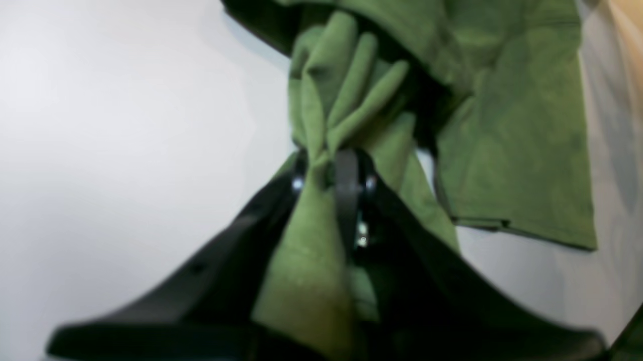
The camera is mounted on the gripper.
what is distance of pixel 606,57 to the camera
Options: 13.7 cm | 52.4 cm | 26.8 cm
26.8 cm
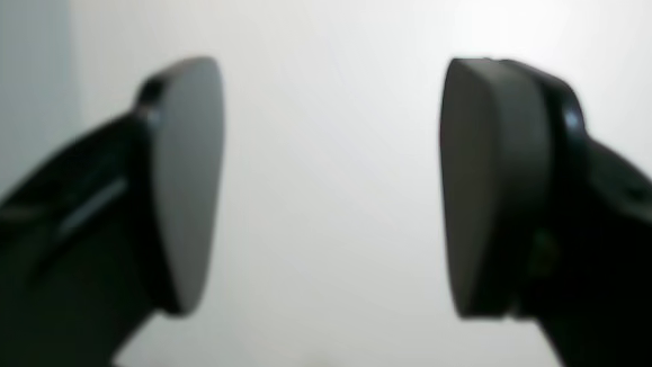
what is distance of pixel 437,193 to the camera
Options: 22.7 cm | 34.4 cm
22.7 cm
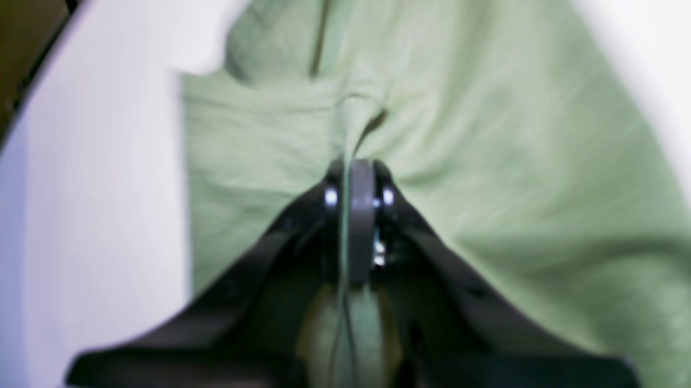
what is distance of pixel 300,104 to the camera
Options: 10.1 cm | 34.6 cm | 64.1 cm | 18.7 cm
18.7 cm
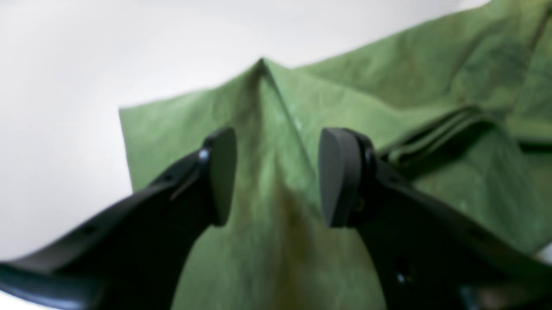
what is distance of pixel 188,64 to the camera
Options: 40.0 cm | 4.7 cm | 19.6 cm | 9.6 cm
19.6 cm
